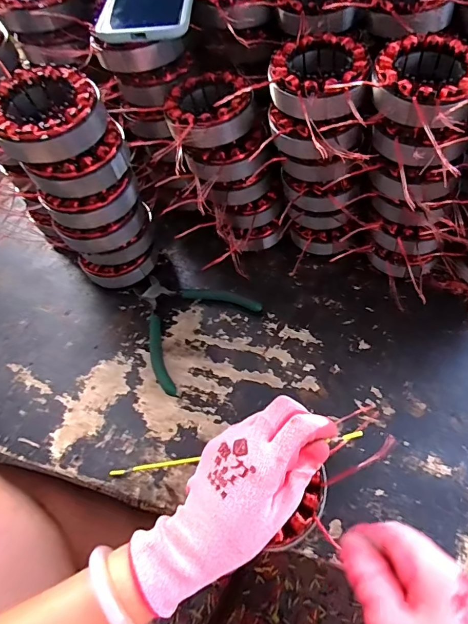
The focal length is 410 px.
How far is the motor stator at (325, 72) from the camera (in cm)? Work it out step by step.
Edges: (267, 76), (369, 76)
True span ≈ 9.0 cm
Span in pixels = 369 - 267 = 102 px
Depth = focal length * true span / span in pixels = 410 * 9.0 / 102 = 36.2 cm
